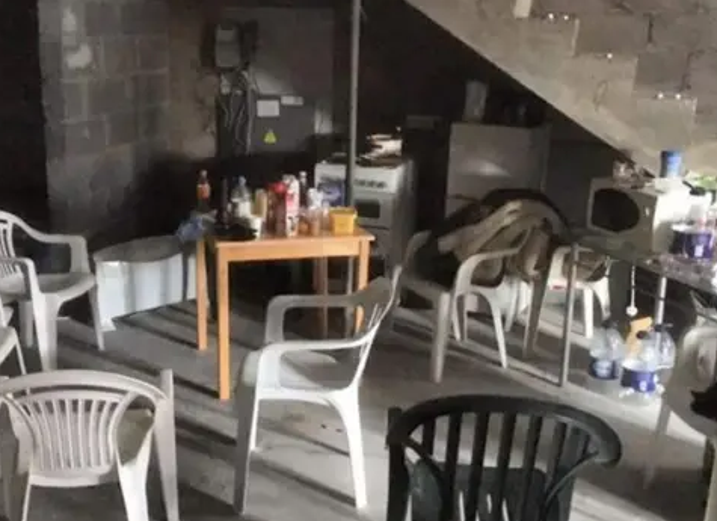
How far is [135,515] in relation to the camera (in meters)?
2.45

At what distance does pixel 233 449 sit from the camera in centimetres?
336

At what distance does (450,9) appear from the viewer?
4.09 metres

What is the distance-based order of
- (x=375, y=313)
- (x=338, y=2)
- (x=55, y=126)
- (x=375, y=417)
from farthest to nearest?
(x=338, y=2) > (x=55, y=126) > (x=375, y=417) > (x=375, y=313)

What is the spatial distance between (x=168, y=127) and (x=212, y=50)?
0.52m

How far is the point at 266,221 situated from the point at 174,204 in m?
1.92

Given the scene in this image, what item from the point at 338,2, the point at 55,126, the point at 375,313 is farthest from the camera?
the point at 338,2

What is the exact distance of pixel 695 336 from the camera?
3.05m

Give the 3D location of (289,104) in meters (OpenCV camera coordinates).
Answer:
(-0.40, -0.90, 5.51)

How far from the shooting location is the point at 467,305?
468cm

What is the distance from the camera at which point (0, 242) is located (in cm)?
412

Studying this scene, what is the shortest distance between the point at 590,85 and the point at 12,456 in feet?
9.27

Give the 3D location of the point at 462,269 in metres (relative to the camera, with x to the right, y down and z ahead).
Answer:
(0.43, 0.04, 4.00)

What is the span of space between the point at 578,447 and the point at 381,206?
276 centimetres

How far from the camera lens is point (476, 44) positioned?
4.09 metres

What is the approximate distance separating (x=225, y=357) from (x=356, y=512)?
970 mm

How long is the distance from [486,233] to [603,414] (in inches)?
35.2

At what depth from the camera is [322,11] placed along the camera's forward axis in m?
5.44

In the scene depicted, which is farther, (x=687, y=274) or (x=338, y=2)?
(x=338, y=2)

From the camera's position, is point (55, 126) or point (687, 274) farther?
point (55, 126)

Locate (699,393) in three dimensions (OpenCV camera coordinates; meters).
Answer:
(1.03, 0.40, 2.92)

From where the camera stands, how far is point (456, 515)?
2.21 metres

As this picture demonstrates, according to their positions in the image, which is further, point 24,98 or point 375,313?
point 24,98
